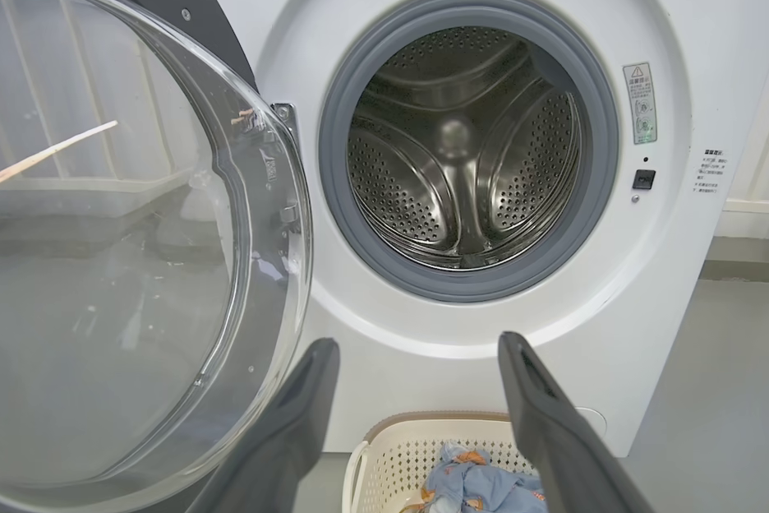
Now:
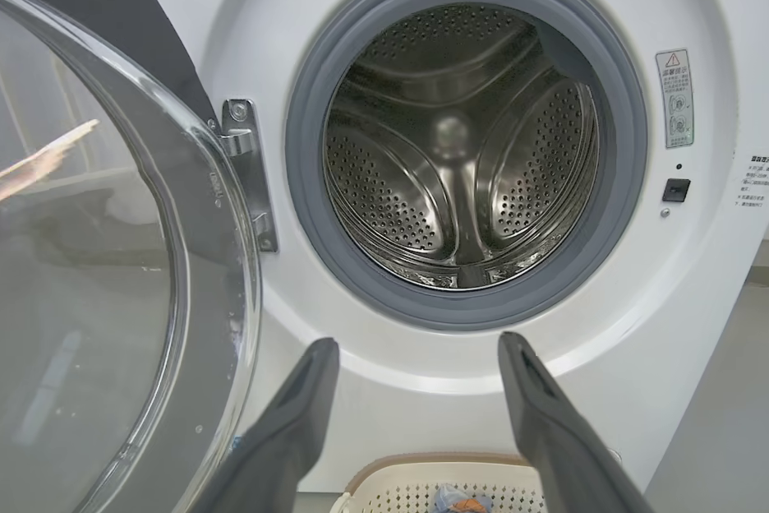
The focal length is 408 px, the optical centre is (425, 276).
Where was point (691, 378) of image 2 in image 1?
[664, 345]
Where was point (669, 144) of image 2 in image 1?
[636, 140]
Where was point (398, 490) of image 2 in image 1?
[408, 445]
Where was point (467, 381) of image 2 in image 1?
[468, 348]
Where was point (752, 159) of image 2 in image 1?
[706, 152]
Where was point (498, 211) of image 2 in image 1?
[496, 206]
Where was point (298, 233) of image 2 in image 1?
[329, 221]
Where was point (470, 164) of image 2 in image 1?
[471, 162]
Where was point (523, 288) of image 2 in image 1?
[516, 266]
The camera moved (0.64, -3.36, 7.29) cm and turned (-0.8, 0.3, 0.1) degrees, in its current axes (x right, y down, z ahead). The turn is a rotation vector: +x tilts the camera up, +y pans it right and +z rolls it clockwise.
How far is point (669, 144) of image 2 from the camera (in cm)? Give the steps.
Match in image 1: (636, 140)
Lens distortion: small
Corrected for the turn = (636, 140) rotated by (0.8, -0.3, -0.1) degrees = (634, 134)
Parallax in x = 634 - 669 = -35 px
Pixels from centre = 634 - 425 = 209 px
Depth = (focal length · move right - pixels from centre · move ahead) / parallax = (408 · 0.64 - 209 · 7.29) / (-35) = (261.12 - 1523.61) / (-35) = -1262.49 / (-35) = 36.1 cm
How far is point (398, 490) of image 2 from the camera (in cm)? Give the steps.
Match in image 1: (408, 445)
Lens distortion: small
Corrected for the turn = (408, 445) rotated by (0.8, -0.3, -0.1) degrees = (406, 438)
Parallax in y = 438 - 490 = -52 px
Pixels from centre = 438 - 276 = 162 px
Depth = (focal length · move down - pixels from centre · move ahead) / parallax = (408 · (-3.36) - 162 · 7.29) / (-52) = (-1370.88 - 1180.98) / (-52) = -2551.86 / (-52) = 49.1 cm
